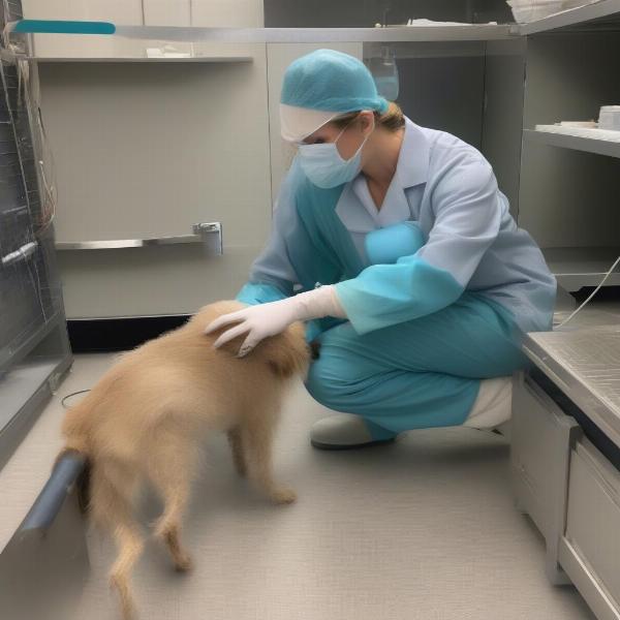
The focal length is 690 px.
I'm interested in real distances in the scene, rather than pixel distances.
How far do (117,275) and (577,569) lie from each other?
1.65m

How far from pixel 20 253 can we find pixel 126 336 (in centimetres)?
57

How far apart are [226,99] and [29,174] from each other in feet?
2.02

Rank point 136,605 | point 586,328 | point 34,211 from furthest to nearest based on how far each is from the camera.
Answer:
point 34,211 > point 586,328 > point 136,605

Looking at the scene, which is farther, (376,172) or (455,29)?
(455,29)

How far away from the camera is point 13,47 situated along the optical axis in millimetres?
1779

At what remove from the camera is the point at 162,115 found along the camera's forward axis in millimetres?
2086

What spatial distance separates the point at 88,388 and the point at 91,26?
100 centimetres

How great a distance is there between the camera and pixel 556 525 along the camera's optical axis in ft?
3.55

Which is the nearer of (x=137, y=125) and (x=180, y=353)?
(x=180, y=353)

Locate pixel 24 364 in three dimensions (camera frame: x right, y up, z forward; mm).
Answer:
(-823, -156, 1978)

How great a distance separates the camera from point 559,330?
1.34 m

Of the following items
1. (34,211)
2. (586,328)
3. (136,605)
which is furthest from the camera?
(34,211)

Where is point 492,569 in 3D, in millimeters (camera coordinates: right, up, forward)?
(310, -442, 1169)

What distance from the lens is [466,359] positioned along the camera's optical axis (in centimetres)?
140

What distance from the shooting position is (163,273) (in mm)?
2246

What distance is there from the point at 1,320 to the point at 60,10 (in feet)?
3.08

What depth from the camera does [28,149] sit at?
1901mm

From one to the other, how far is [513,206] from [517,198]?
3 centimetres

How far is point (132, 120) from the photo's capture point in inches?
81.7

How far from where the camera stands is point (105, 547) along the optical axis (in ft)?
4.04

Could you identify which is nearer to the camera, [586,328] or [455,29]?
[586,328]

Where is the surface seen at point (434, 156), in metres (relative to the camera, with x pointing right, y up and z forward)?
(0.25, 0.31, 1.39)
